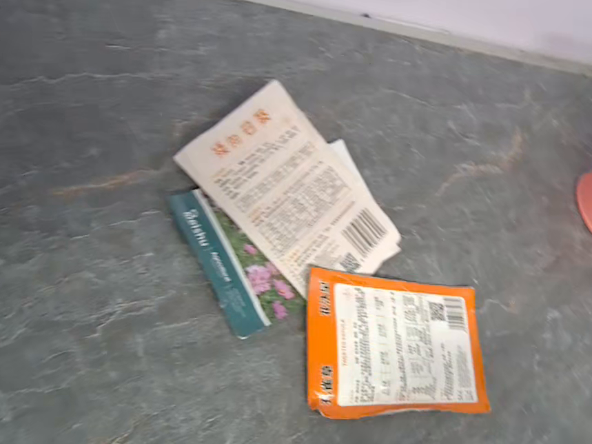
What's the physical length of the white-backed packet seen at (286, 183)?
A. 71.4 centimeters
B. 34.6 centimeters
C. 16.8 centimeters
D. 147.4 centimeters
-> C
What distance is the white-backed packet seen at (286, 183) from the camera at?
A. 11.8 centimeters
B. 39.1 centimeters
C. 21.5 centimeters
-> B
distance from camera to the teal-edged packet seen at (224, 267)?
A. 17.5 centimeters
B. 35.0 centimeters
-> B
